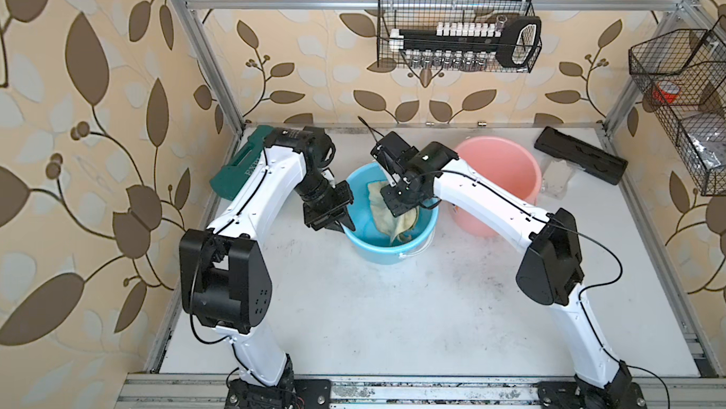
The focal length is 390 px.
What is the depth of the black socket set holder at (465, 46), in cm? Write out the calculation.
Edges: (465, 22), (465, 69)
Real size ≈ 10.7 cm
Apparent size = 69 − 22 = 47 px
Distance = focal length × real size / apparent size = 390 × 10.7 / 47 = 88.8 cm
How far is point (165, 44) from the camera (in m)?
0.910
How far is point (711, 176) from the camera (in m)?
0.653
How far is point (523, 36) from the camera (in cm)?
83.0
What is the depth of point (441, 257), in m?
0.949
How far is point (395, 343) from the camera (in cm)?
83.1
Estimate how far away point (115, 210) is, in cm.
74.5
